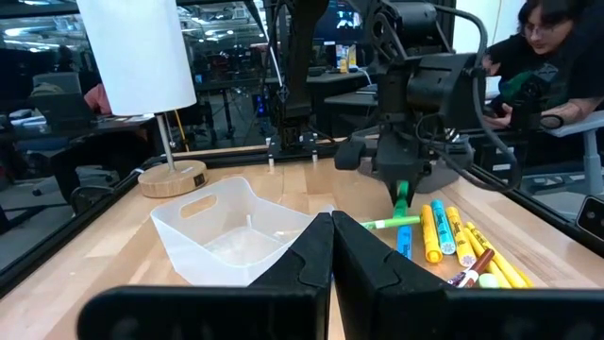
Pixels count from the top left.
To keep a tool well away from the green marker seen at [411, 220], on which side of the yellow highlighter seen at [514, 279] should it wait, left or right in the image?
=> right
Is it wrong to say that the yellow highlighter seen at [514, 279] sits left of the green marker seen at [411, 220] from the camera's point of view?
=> yes
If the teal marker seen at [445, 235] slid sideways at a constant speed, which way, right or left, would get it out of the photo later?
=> left
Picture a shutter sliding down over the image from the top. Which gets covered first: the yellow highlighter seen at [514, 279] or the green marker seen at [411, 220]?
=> the green marker
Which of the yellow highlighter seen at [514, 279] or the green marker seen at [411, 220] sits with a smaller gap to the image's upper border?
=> the green marker
